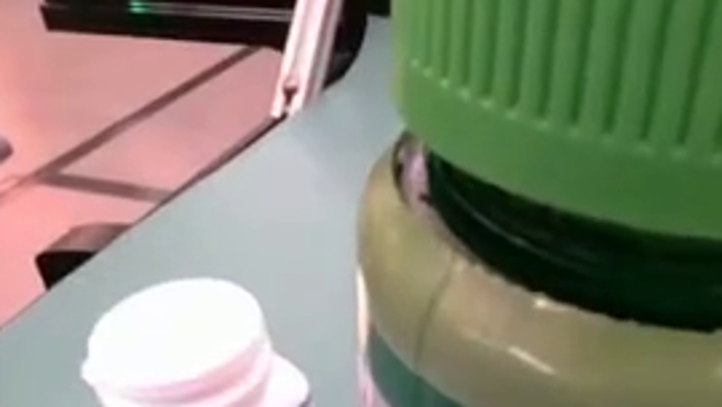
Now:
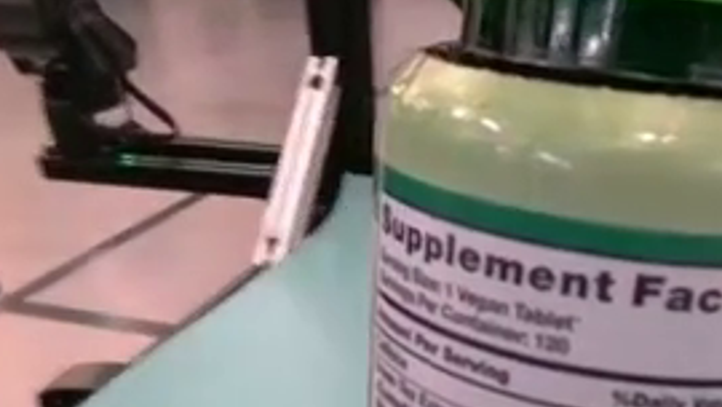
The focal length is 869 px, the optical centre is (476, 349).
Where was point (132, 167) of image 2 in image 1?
[143, 15]
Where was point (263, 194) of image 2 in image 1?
[282, 41]
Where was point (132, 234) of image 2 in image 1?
[170, 98]
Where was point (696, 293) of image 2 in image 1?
moved
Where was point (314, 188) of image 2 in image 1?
[332, 32]
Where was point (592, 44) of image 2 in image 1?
moved
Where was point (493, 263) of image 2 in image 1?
moved
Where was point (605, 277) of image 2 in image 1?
moved
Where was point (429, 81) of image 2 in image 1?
moved
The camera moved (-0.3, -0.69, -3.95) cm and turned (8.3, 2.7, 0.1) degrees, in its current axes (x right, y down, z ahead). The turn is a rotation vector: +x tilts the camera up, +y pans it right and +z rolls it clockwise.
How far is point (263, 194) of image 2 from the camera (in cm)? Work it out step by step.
Match in image 1: (282, 41)
Lens distortion: small
Corrected for the turn = (282, 41) rotated by (-8.3, -2.7, -0.1) degrees = (247, 174)
Shift in y = 174 − 194 = -20 px
Pixels from centre = 174 − 349 = -175 px
Depth = (focal length × move down − pixels from centre × move ahead) ÷ shift = (869 × (-0.69) − (-175) × (-3.95)) ÷ (-20) = (-599.61 − 691.25) ÷ (-20) = -1290.86 ÷ (-20) = 64.5 cm
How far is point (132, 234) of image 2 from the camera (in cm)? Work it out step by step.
Match in image 1: (170, 98)
Lens distortion: small
Corrected for the turn = (170, 98) rotated by (-8.3, -2.7, -0.1) degrees = (133, 227)
Shift in y = 227 − 234 = -7 px, too small to triangulate
Estimated depth ≈ 254.8 cm
